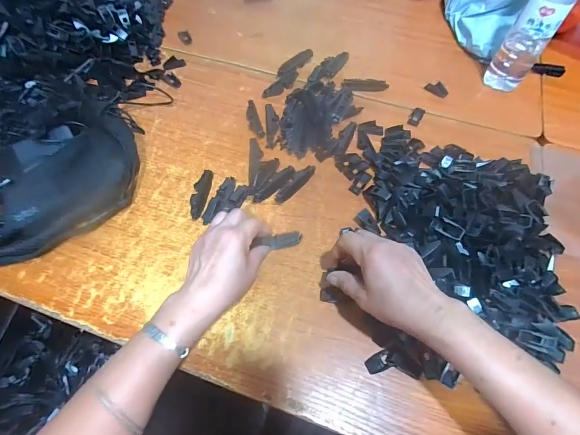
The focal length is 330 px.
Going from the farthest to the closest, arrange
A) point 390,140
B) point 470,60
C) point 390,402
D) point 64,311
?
1. point 470,60
2. point 390,140
3. point 64,311
4. point 390,402

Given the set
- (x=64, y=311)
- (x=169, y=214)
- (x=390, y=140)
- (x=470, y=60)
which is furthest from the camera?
(x=470, y=60)

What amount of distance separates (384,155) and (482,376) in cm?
33.6

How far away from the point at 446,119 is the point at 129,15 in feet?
2.087

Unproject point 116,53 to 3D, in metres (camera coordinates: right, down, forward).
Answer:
(-0.323, -0.306, 0.611)

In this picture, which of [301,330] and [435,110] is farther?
[435,110]

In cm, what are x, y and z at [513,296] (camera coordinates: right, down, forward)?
(26.6, 9.4, 39.0)

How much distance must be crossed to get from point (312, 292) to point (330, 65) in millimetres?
428

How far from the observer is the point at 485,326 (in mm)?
293

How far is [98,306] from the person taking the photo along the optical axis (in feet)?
1.323

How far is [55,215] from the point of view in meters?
0.442

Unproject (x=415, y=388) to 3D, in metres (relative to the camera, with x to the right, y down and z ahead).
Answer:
(0.139, 0.190, 0.364)

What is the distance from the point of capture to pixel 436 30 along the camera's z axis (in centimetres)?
67.7

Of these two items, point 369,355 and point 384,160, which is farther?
point 384,160

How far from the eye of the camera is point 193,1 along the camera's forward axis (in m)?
0.739

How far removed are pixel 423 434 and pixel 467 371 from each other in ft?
0.396

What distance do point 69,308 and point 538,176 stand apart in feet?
2.221

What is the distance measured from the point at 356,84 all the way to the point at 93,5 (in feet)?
1.701

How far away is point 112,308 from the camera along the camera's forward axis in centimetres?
40.4

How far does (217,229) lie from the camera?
37.5cm

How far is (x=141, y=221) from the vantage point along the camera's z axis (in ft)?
1.523

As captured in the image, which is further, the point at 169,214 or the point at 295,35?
the point at 295,35

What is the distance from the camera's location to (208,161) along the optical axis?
0.519m
